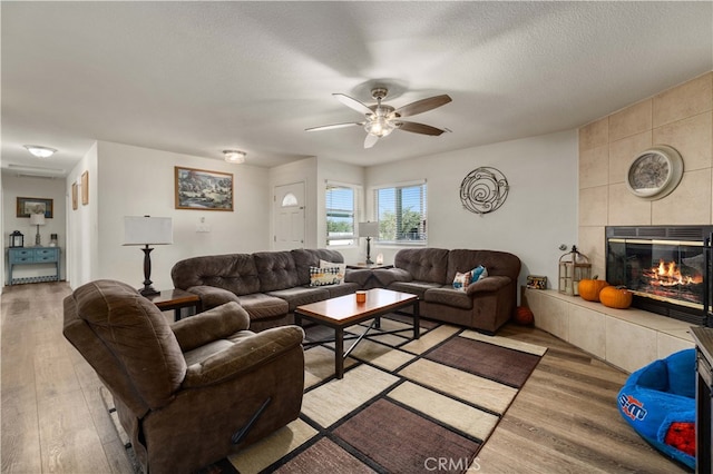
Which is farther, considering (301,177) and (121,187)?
(301,177)

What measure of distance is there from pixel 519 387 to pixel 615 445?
0.64m

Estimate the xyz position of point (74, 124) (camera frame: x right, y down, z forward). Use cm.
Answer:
(-319, -128, 344)

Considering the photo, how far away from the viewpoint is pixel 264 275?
12.5ft

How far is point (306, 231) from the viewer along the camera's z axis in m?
5.26

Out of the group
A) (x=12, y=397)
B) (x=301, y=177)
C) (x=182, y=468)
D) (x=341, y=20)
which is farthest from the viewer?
(x=301, y=177)

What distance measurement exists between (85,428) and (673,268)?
4671mm

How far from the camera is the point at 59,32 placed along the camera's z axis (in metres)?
1.85

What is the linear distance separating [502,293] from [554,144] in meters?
2.03

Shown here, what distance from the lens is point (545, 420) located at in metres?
1.94

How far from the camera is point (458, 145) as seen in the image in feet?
14.7

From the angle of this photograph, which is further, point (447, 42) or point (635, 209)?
point (635, 209)

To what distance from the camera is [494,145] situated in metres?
4.39

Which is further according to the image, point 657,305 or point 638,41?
point 657,305

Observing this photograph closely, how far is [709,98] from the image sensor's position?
2373 millimetres

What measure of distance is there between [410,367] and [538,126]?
10.3 feet

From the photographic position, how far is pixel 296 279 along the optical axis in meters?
4.10

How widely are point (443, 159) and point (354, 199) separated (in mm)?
1806

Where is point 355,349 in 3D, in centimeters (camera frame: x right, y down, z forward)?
(-1, 113, 305)

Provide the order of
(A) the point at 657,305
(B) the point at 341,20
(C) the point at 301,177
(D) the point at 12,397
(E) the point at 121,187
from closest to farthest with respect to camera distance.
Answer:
(B) the point at 341,20, (D) the point at 12,397, (A) the point at 657,305, (E) the point at 121,187, (C) the point at 301,177

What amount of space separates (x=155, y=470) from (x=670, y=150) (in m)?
4.26

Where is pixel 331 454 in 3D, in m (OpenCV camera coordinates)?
(-0.14, 1.18, 1.65)

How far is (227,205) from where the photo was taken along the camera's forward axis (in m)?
5.41
